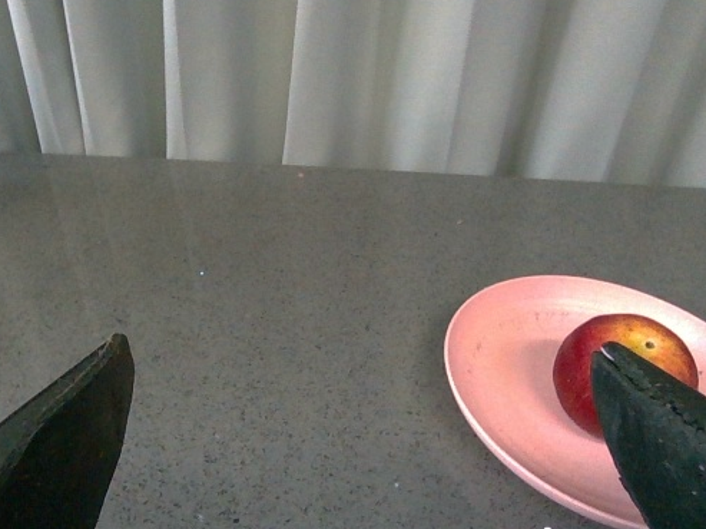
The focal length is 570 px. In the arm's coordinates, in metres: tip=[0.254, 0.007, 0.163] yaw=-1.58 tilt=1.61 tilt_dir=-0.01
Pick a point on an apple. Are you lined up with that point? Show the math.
Apple: pixel (650, 339)
Going straight down, the gripper lands: below the image
Gap right in the image ≈ 0.208 m
Gap up in the image ≈ 0.199 m
Image right, in the arm's axes = (cos(yaw), sin(yaw)) = (cos(-1.58), sin(-1.58)) = (-0.009, -1.000)
Image up, in the arm's axes = (-sin(yaw), cos(yaw)) = (1.000, -0.009)
Move = gap right * image right + gap up * image up = 0.208 * (-0.009, -1.000) + 0.199 * (1.000, -0.009) = (0.197, -0.210) m
New position = tip + move = (0.254, 0.007) + (0.197, -0.210) = (0.451, -0.203) m
Length of the move = sqrt(0.197^2 + (-0.210)^2) = 0.288 m
Lined up (within 0.02 m)? 0.288 >= 0.02, so no
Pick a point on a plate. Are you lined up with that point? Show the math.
Plate: pixel (503, 337)
Going straight down, the gripper lands: below the image
Gap right in the image ≈ 0.155 m
Gap up in the image ≈ 0.283 m
Image right, in the arm's axes = (cos(yaw), sin(yaw)) = (cos(-1.58), sin(-1.58)) = (-0.009, -1.000)
Image up, in the arm's axes = (-sin(yaw), cos(yaw)) = (1.000, -0.009)
Move = gap right * image right + gap up * image up = 0.155 * (-0.009, -1.000) + 0.283 * (1.000, -0.009) = (0.282, -0.158) m
New position = tip + move = (0.254, 0.007) + (0.282, -0.158) = (0.536, -0.151) m
Length of the move = sqrt(0.282^2 + (-0.158)^2) = 0.323 m
Lined up (within 0.02 m)? 0.323 >= 0.02, so no
